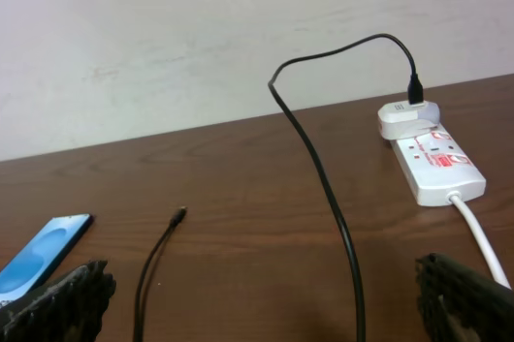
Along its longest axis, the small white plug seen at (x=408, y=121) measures 7.1 cm.
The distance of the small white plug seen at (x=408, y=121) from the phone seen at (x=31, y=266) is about 48.9 cm.
